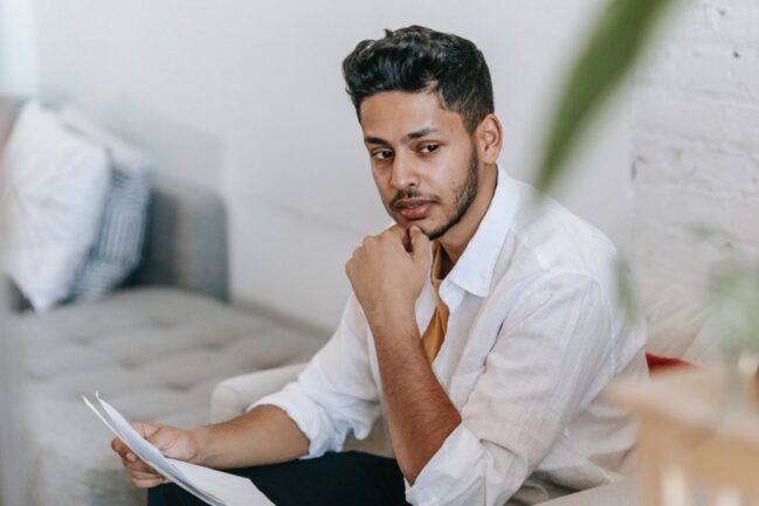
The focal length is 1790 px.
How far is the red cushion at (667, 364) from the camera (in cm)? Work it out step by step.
Edges: (646, 358), (694, 366)
Real size ≈ 6.1 cm
Size in pixels = sqrt((694 - 646)^2 + (366 - 358)^2) = 49 px
Depth = focal length * real size / size in pixels = 1790 * 6.1 / 49 = 222.8 cm
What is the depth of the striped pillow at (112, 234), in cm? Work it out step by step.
Edges: (142, 169), (98, 298)
Real size ≈ 22.7 cm
Size in pixels = sqrt((142 - 98)^2 + (298 - 169)^2) = 136 px
Depth = focal length * real size / size in pixels = 1790 * 22.7 / 136 = 298.8 cm
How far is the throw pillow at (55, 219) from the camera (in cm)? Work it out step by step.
Edges: (67, 126), (24, 296)
Real size ≈ 28.8 cm
Size in pixels = sqrt((67 - 24)^2 + (296 - 126)^2) = 175 px
Depth = focal length * real size / size in pixels = 1790 * 28.8 / 175 = 294.6 cm
